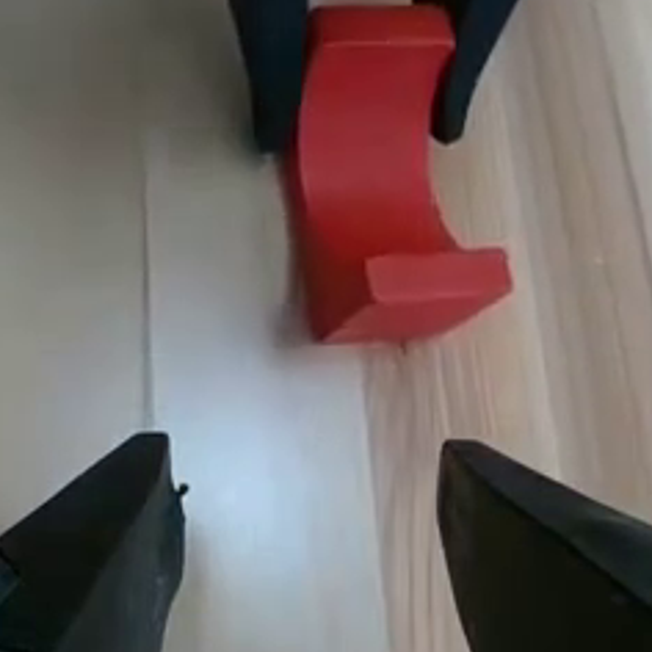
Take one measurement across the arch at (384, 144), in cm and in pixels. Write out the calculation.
Actual size ≈ 6.6 cm
Endpoints: (363, 6), (414, 339)
Size in the image = √((414 - 363)² + (339 - 6)²) = 337 px
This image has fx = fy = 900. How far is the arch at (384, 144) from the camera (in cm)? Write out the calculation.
Distance from the camera = focal length · actual size / size in the image = 900 · 6.6 / 337 = 17.6 cm
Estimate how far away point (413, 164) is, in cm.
18.8
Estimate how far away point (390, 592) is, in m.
0.173
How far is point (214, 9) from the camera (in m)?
0.200
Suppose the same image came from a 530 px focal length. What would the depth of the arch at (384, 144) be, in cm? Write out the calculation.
Distance from the camera = focal length · actual size / size in the image = 530 · 6.6 / 337 = 10.4 cm
